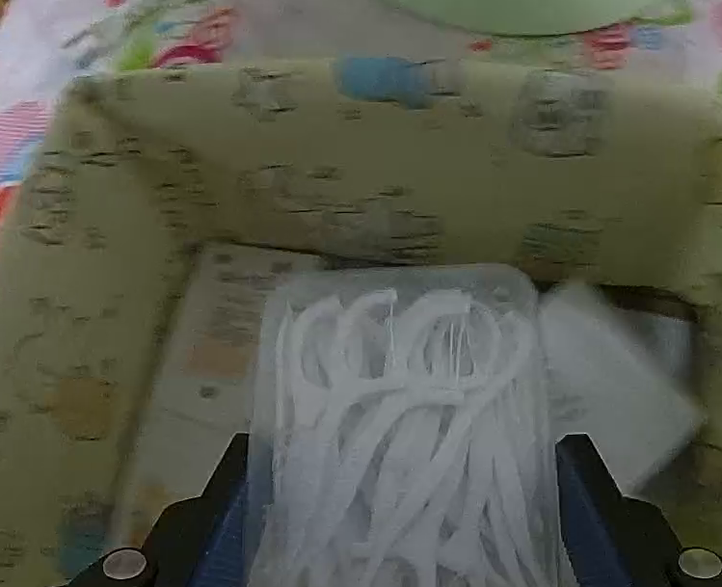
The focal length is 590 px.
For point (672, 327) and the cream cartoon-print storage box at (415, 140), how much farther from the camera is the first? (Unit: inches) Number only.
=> 1.5
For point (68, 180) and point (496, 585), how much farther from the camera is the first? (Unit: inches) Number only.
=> 1.7
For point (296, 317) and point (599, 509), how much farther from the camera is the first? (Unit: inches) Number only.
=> 1.4
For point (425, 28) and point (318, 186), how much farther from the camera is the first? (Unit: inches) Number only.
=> 3.9
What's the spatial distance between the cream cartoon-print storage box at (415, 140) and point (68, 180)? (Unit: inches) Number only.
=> 3.6
